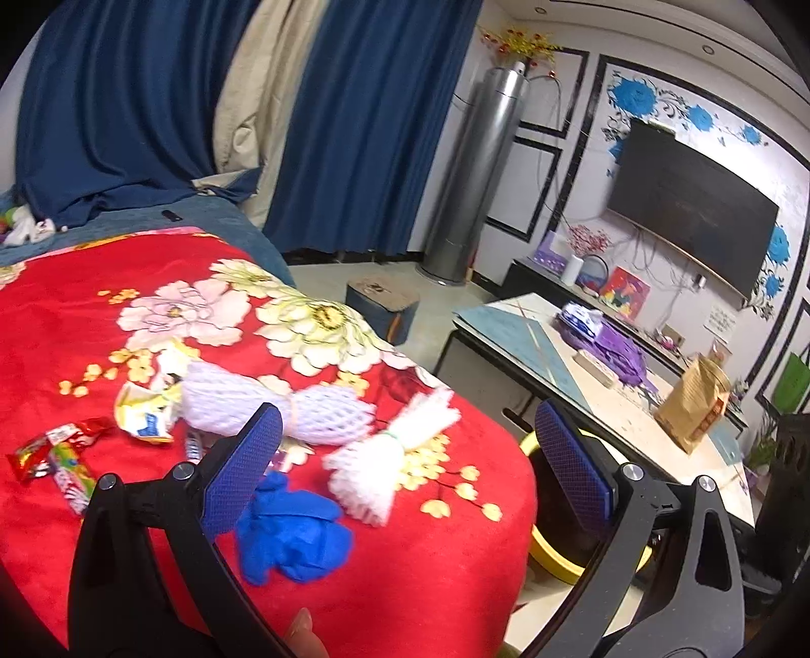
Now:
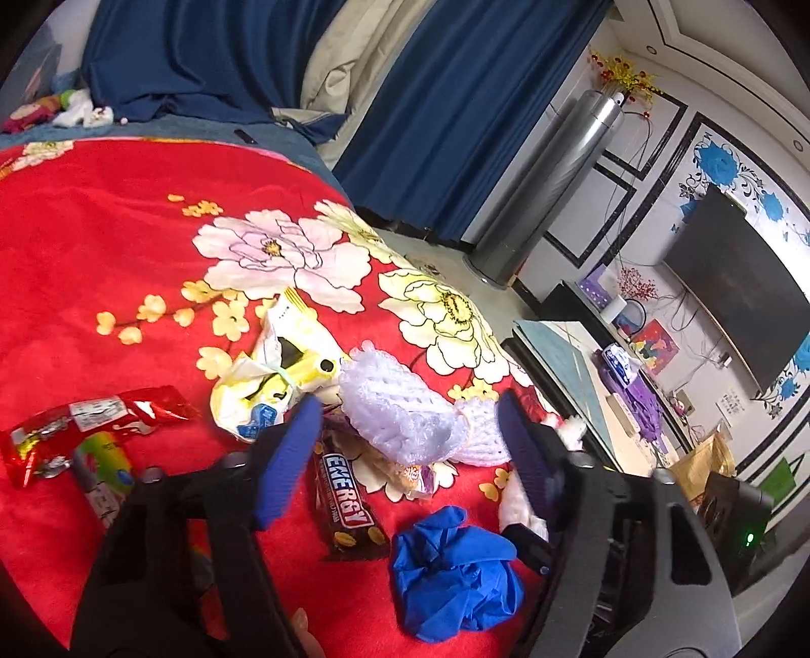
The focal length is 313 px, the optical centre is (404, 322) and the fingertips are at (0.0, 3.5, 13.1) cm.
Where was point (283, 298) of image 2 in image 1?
[171, 346]
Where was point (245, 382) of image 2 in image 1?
[140, 403]
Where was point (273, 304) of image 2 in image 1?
[165, 352]
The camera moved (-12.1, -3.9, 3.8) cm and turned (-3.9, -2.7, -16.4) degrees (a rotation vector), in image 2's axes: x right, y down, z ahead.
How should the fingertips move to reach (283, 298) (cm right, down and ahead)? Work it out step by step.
In image 1: (171, 346)
Lens distortion: too large to triangulate
Depth by eye ≈ 20.5 cm
Right of the camera ≈ -8.4 cm
Down from the camera ≈ -1.6 cm
Offset = (right, down, depth) - fingertips = (-8.4, -1.6, 20.5) - (0.0, 3.5, 13.1) = (-8.4, -5.1, 7.4) cm
If I closed now, would that point be between the fingertips? no
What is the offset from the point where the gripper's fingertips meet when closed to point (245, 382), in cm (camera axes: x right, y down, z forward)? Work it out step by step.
In image 1: (140, 403)
Lens distortion: too large to triangulate
Depth by eye ≈ 13.9 cm
Right of the camera ≈ -7.9 cm
Down from the camera ≈ 3.0 cm
Offset = (right, down, depth) - fingertips = (-7.9, 3.0, 13.9) - (0.0, 3.5, 13.1) = (-7.9, -0.5, 0.8) cm
If I closed now, would that point be between the fingertips? no
